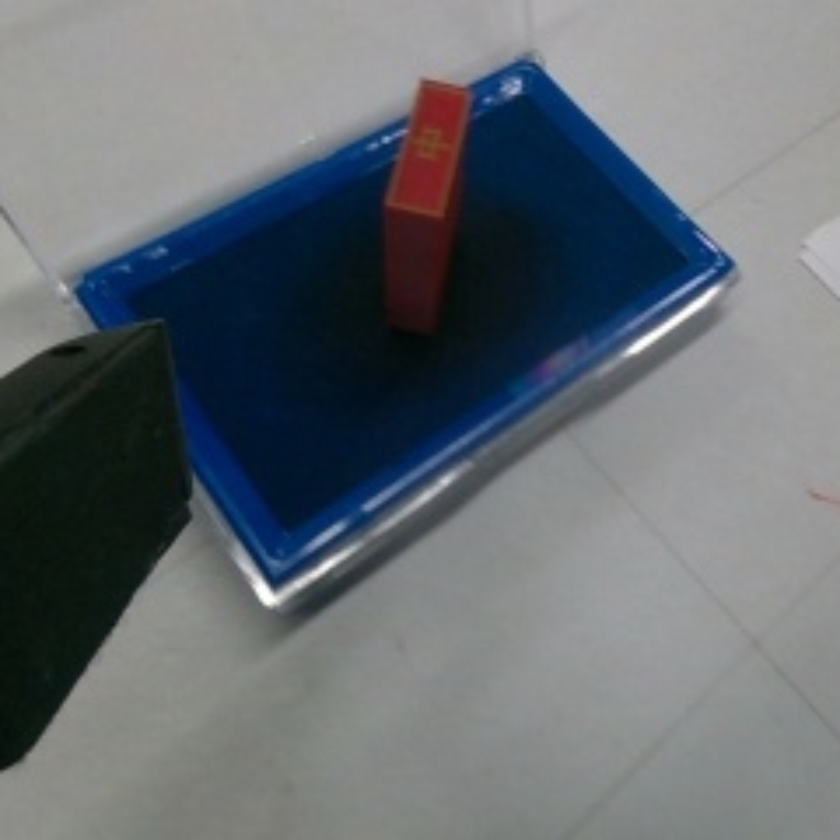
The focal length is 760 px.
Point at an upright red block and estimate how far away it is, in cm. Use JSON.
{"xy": [432, 204], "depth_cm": 13.7}
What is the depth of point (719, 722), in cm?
16.0
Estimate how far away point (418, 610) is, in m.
0.162
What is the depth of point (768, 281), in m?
0.209
